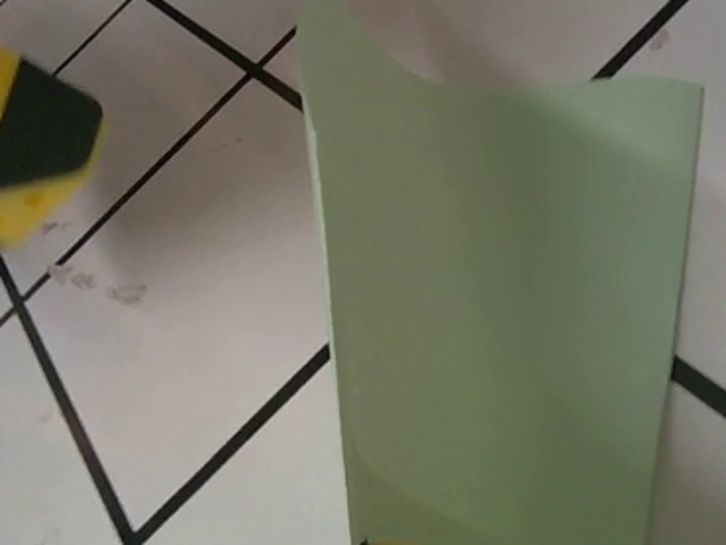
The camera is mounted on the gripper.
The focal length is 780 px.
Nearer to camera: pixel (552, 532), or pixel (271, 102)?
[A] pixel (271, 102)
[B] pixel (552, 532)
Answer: B
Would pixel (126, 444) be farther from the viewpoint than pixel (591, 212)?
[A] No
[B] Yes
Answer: B
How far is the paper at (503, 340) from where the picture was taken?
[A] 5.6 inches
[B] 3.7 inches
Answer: A
